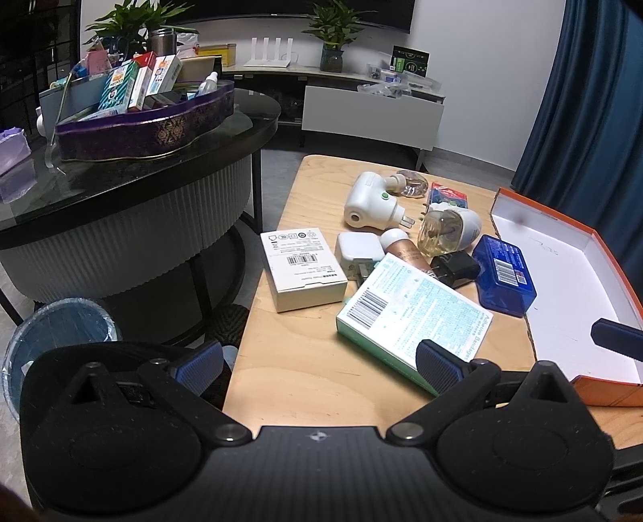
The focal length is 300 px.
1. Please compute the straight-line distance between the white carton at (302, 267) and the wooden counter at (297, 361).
7.7 cm
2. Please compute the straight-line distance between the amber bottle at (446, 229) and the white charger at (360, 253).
11.0 cm
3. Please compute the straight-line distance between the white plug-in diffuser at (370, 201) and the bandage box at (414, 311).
15.0 cm
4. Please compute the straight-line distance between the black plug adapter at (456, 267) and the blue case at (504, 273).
5.3 cm
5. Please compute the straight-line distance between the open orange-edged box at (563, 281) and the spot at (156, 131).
56.0 cm
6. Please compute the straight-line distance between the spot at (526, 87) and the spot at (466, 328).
188.9 cm
